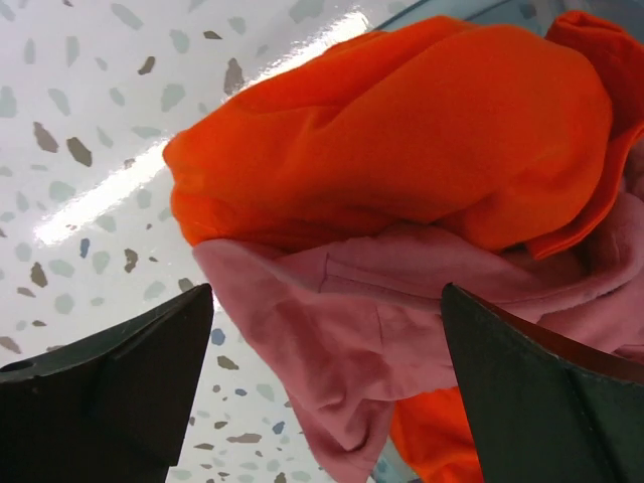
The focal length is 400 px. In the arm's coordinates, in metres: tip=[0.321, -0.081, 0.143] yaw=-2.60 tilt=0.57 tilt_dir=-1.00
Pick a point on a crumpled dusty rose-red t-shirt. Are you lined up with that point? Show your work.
Crumpled dusty rose-red t-shirt: pixel (372, 332)
Spot straight below the gripper: (326, 291)
Gap right in the image ≈ 0.025 m
Gap up in the image ≈ -0.052 m
Image right, in the arm's axes = (cos(yaw), sin(yaw)) = (cos(-2.60), sin(-2.60)) = (-0.857, -0.516)
Image up, in the arm's axes = (-sin(yaw), cos(yaw)) = (0.516, -0.857)
Move = gap right × image right + gap up × image up = 0.025 × (-0.857, -0.516) + (-0.052) × (0.516, -0.857) = (-0.048, 0.032) m
Target = tip + move = (0.321, -0.081) + (-0.048, 0.032) = (0.273, -0.049) m
Distance to move = √((-0.048)² + 0.032²) = 0.058 m
Lined up (within 0.02 m)? 0.058 ≥ 0.02, so no
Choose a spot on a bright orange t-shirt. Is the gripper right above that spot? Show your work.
Bright orange t-shirt: pixel (403, 142)
Spot straight below the gripper: (326, 291)
Gap right in the image ≈ 0.026 m
Gap up in the image ≈ 0.055 m
Image right, in the arm's axes = (cos(yaw), sin(yaw)) = (cos(-2.60), sin(-2.60)) = (-0.857, -0.516)
Image up, in the arm's axes = (-sin(yaw), cos(yaw)) = (0.516, -0.857)
Move = gap right × image right + gap up × image up = 0.026 × (-0.857, -0.516) + 0.055 × (0.516, -0.857) = (0.006, -0.061) m
Target = tip + move = (0.321, -0.081) + (0.006, -0.061) = (0.327, -0.142) m
Distance to move = √(0.006² + (-0.061)²) = 0.061 m
Lined up (within 0.02 m)? 0.061 ≥ 0.02, so no
